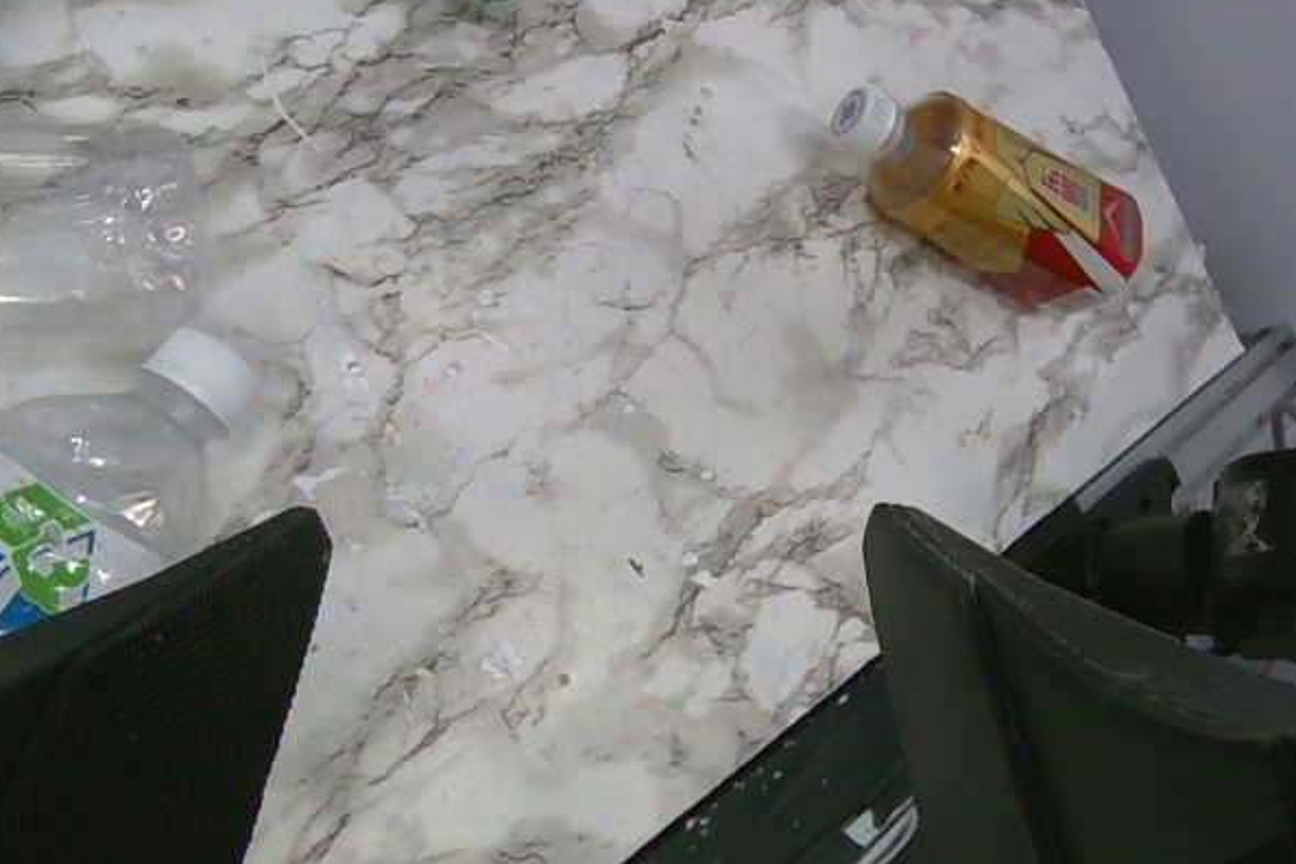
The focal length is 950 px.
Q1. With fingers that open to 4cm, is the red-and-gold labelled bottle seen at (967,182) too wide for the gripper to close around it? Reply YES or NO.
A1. YES

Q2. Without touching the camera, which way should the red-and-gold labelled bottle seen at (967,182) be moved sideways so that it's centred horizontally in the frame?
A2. left

